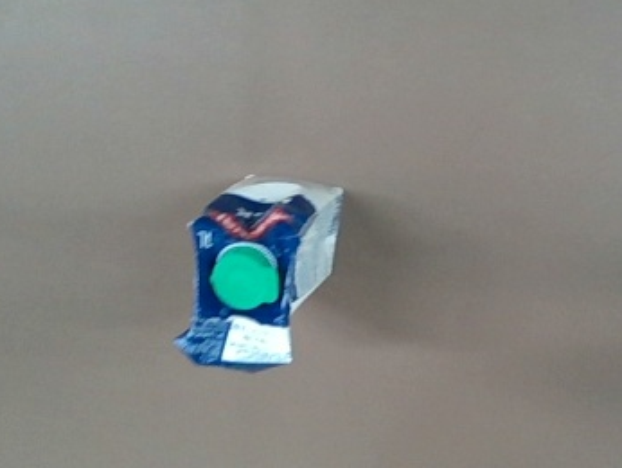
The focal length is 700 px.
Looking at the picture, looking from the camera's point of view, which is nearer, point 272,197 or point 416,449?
point 272,197

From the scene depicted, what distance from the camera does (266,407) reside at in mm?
586

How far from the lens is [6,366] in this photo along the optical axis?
613 millimetres

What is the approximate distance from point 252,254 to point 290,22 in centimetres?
23.0

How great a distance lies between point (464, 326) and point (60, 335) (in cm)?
33.5

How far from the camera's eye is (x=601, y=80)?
49.1 cm

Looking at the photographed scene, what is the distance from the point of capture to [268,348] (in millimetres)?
371

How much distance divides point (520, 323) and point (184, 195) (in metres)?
0.28

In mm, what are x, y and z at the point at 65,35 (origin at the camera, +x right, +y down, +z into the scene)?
(-182, -149, 547)

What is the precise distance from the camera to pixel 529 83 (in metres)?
0.50

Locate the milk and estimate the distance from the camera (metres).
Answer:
(256, 272), 0.359 metres

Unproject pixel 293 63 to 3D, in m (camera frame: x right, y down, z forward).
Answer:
(-0.011, -0.126, 0.524)

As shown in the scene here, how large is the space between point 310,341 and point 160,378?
5.19 inches

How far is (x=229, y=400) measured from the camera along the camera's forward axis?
589 mm

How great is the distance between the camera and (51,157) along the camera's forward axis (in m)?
0.57

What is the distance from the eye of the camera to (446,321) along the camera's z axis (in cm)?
54.6

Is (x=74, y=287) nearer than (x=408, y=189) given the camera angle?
No

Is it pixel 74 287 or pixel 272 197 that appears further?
pixel 74 287
